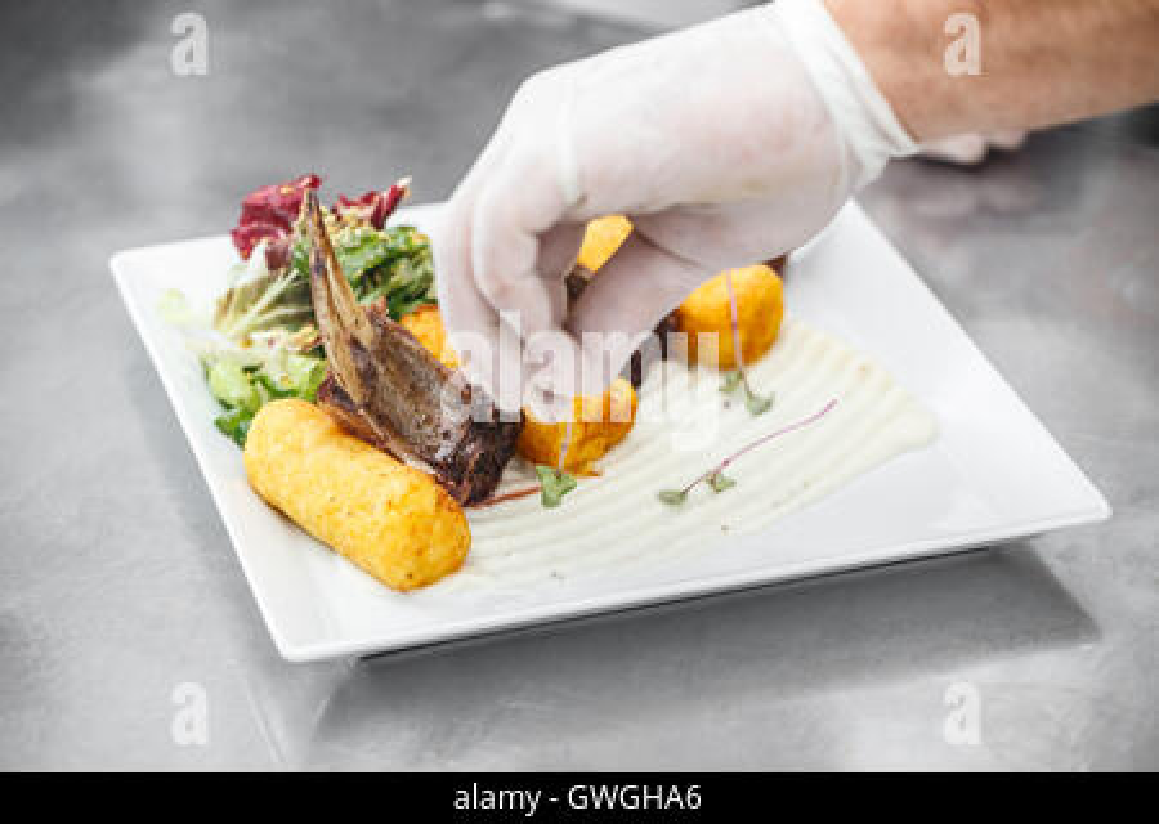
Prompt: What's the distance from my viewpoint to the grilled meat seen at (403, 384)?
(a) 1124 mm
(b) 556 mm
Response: (b) 556 mm

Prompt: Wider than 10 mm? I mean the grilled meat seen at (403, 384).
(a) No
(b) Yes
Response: (b) Yes

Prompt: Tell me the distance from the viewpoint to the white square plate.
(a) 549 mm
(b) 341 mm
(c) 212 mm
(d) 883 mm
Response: (a) 549 mm

